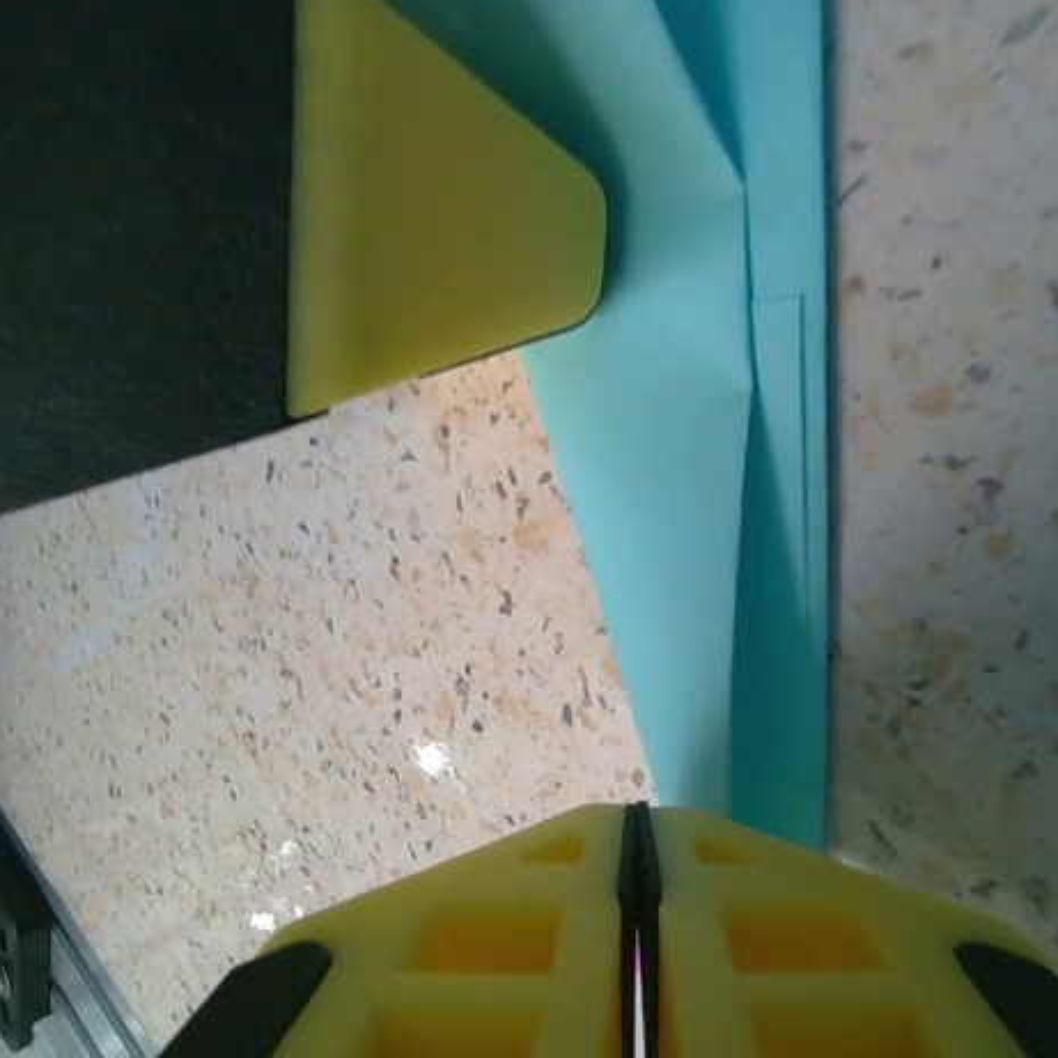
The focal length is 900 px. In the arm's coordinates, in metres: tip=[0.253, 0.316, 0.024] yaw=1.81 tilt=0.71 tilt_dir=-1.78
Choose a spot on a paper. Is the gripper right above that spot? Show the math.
Paper: pixel (671, 69)
Where the gripper would land: (719, 792)
Error right in the image ≈ -0.004 m
Error up in the image ≈ 0.079 m
Image right, in the arm's axes = (cos(yaw), sin(yaw)) = (cos(1.81), sin(1.81)) = (-0.237, 0.972)
Image up, in the arm's axes = (-sin(yaw), cos(yaw)) = (-0.972, -0.237)
Move = error right * image right + error up * image up = -0.004 * (-0.237, 0.972) + 0.079 * (-0.972, -0.237) = (-0.076, -0.023) m
Target = tip + move = (0.253, 0.316) + (-0.076, -0.023) = (0.177, 0.293) m
Length of the move = sqrt((-0.076)^2 + (-0.023)^2) = 0.079 m
Lined up (within 0.02 m)? 0.079 >= 0.02, so no
